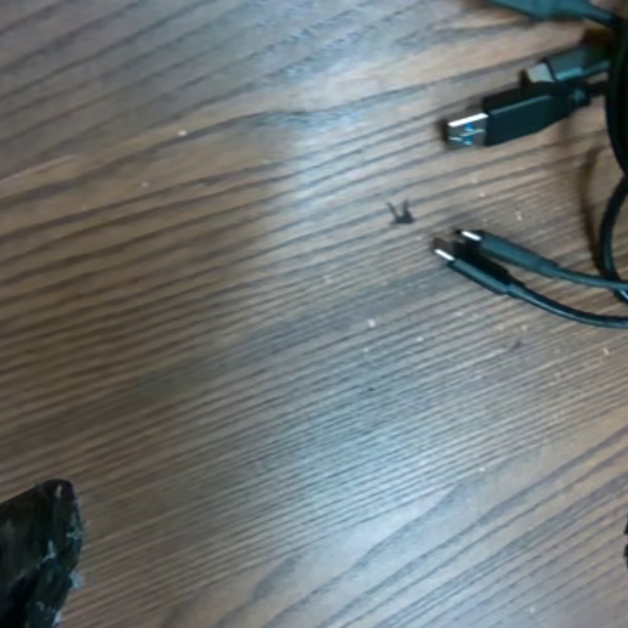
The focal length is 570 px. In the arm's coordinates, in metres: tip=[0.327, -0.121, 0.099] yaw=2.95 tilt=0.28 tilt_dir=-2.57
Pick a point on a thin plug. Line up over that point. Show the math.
Thin plug: pixel (475, 259)
Where the gripper would land: (297, 331)
Offset right in the image ≈ 0.060 m
Offset up in the image ≈ 0.025 m
Image right, in the arm's axes = (cos(yaw), sin(yaw)) = (cos(2.95), sin(2.95)) = (-0.982, 0.190)
Image up, in the arm's axes = (-sin(yaw), cos(yaw)) = (-0.190, -0.982)
Move = offset right × image right + offset up × image up = 0.060 × (-0.982, 0.190) + 0.025 × (-0.190, -0.982) = (-0.064, -0.013) m
Goal = tip + move = (0.327, -0.121) + (-0.064, -0.013) = (0.263, -0.134) m
Length of the move = √((-0.064)² + (-0.013)²) = 0.065 m
Lined up already (within 0.02 m)? 0.065 ≥ 0.02, so no
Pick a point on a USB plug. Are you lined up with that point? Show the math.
USB plug: pixel (496, 119)
Where the gripper would land: (297, 331)
Offset right in the image ≈ 0.062 m
Offset up in the image ≈ 0.071 m
Image right, in the arm's axes = (cos(yaw), sin(yaw)) = (cos(2.95), sin(2.95)) = (-0.982, 0.190)
Image up, in the arm's axes = (-sin(yaw), cos(yaw)) = (-0.190, -0.982)
Move = offset right × image right + offset up × image up = 0.062 × (-0.982, 0.190) + 0.071 × (-0.190, -0.982) = (-0.074, -0.058) m
Goal = tip + move = (0.327, -0.121) + (-0.074, -0.058) = (0.253, -0.179) m
Length of the move = √((-0.074)² + (-0.058)²) = 0.094 m
Lined up (within 0.02 m)? 0.094 ≥ 0.02, so no
